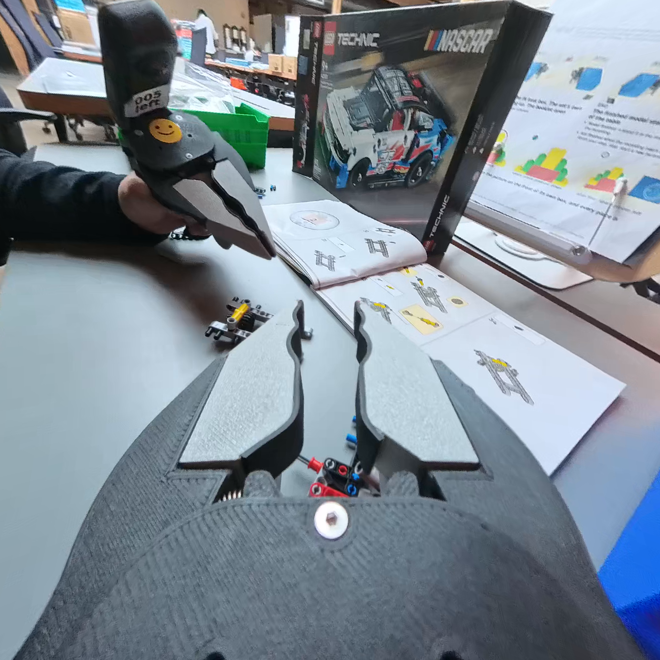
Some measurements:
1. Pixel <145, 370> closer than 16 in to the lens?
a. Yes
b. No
a.
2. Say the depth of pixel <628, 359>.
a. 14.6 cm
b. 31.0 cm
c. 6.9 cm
b.
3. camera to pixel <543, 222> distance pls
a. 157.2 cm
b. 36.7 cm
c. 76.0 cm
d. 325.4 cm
b.
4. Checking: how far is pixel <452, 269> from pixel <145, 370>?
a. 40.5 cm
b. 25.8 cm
a.
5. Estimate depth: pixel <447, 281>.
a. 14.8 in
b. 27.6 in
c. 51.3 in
a.
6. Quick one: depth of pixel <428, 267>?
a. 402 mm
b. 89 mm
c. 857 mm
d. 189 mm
a.
